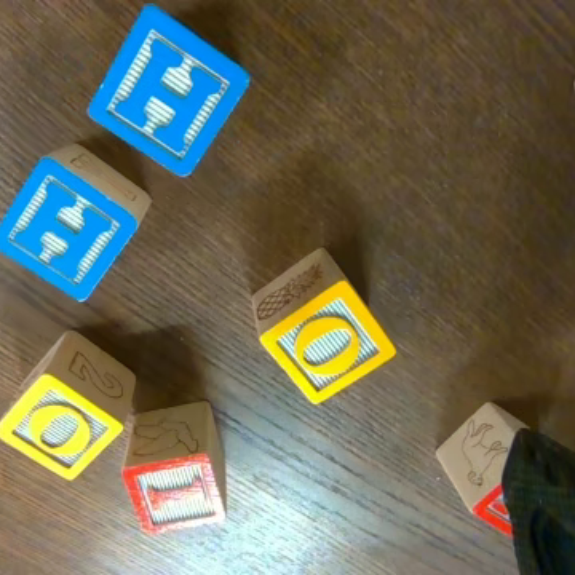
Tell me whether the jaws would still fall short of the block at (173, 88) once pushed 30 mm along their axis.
Yes
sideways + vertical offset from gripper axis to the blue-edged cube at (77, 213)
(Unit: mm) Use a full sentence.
The alignment correction needed for the blue-edged cube at (77, 213) in gripper coordinates is 36 mm to the left and 30 mm up.
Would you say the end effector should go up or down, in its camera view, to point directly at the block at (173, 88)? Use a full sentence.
To point right at the block at (173, 88), the image-frame shift for the gripper is up.
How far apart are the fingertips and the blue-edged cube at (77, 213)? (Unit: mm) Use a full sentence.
The gap from the gripper tips to the blue-edged cube at (77, 213) is around 77 mm.
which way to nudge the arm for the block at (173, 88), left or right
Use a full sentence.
From the hand's current position, the block at (173, 88) is to the left.
